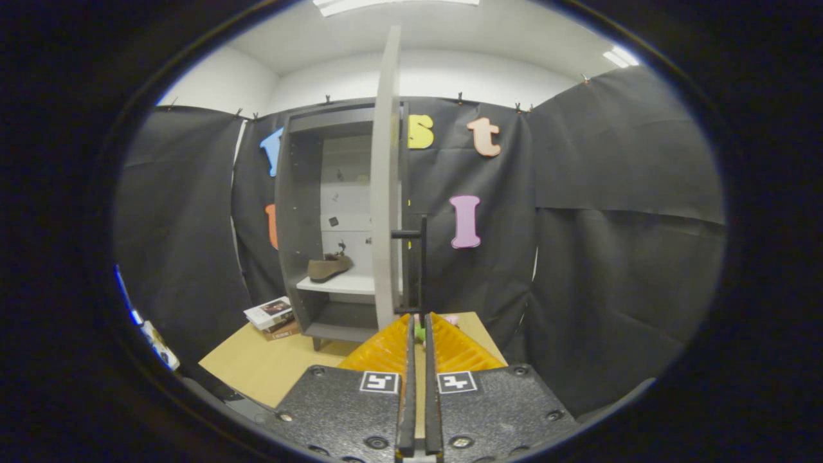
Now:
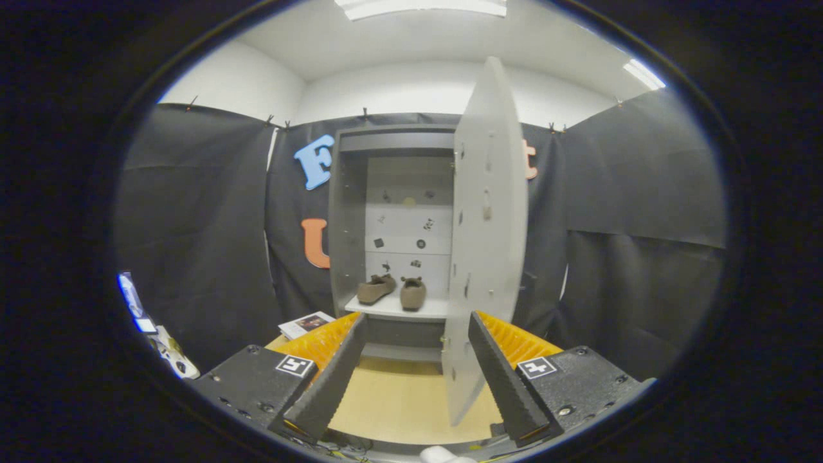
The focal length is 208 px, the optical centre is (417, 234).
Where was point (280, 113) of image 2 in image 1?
[250, 106]
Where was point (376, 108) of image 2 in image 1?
[339, 95]
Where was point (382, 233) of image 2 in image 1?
[336, 212]
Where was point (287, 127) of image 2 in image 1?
[255, 119]
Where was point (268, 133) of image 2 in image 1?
[237, 125]
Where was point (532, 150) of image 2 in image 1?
[495, 129]
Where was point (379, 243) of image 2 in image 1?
[334, 222]
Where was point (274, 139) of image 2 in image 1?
[243, 130]
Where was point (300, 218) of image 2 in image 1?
[264, 204]
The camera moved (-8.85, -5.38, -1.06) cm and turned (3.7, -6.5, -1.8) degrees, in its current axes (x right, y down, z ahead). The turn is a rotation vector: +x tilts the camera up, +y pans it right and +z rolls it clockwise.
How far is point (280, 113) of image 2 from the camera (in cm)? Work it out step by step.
Match in image 1: (250, 106)
Lens distortion: too large to triangulate
Depth ≈ 97.3 cm
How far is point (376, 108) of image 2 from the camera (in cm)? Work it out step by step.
Match in image 1: (339, 95)
Lens distortion: too large to triangulate
Depth ≈ 105.7 cm
